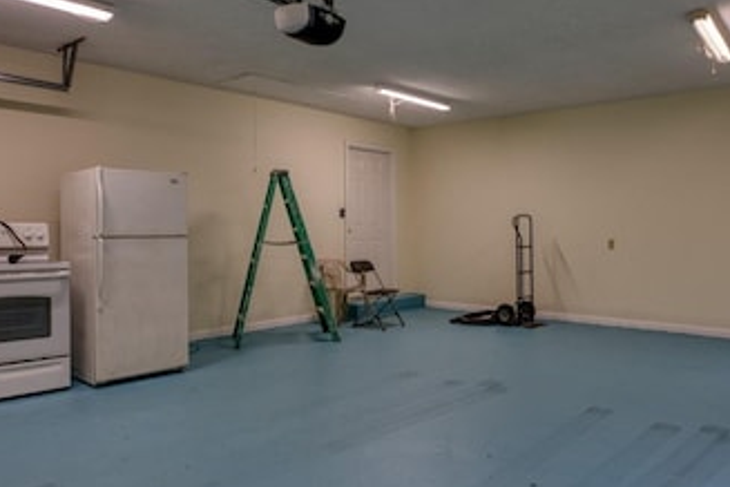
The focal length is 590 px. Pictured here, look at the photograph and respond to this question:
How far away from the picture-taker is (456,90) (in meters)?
6.34

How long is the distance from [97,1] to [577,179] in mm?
5411

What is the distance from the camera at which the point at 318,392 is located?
435 centimetres

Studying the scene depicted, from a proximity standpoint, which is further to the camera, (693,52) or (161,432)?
(693,52)

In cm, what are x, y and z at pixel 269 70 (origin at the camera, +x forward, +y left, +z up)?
(573, 89, 166)

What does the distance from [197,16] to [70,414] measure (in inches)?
112

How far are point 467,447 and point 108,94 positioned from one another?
4.67 metres

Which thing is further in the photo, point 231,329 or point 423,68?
point 231,329

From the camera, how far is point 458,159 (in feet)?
27.2

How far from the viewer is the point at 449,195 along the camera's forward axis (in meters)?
8.42

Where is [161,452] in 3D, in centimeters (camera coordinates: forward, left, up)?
(328, 107, -112)

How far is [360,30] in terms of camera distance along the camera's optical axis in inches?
176

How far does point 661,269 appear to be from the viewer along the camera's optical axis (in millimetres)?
6381

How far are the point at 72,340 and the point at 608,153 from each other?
19.3ft

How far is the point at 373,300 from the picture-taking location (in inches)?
313

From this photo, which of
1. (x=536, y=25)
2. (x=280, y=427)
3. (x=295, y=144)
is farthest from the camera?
(x=295, y=144)

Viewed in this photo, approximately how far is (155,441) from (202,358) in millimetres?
2215

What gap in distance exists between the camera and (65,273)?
4.67m

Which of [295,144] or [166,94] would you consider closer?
[166,94]

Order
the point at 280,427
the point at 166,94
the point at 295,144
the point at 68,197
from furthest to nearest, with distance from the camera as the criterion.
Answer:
1. the point at 295,144
2. the point at 166,94
3. the point at 68,197
4. the point at 280,427

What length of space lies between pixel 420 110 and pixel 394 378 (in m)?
3.94

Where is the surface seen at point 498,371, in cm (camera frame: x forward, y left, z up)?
(478, -113, -106)

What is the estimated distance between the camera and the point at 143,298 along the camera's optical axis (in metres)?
4.93
